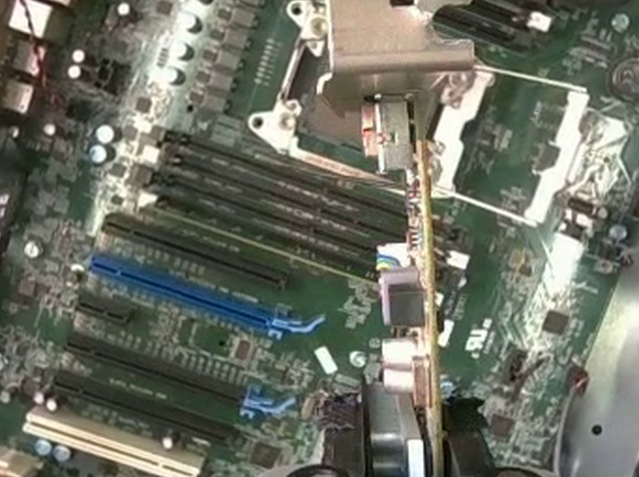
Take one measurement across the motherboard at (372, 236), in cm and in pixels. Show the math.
Actual span ≈ 29.9 cm
Endpoints: (0, 113), (603, 313)
Span in the image = √((603 - 0)² + (313 - 113)²) = 635 px
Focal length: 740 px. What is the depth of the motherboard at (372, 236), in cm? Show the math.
Distance from the camera = focal length · actual span / span in the image = 740 · 29.9 / 635 = 34.8 cm
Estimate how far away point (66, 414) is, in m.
0.354
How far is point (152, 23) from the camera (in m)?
0.342
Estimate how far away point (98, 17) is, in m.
0.340
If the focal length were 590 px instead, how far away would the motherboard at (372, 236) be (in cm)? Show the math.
Distance from the camera = focal length · actual span / span in the image = 590 · 29.9 / 635 = 27.8 cm
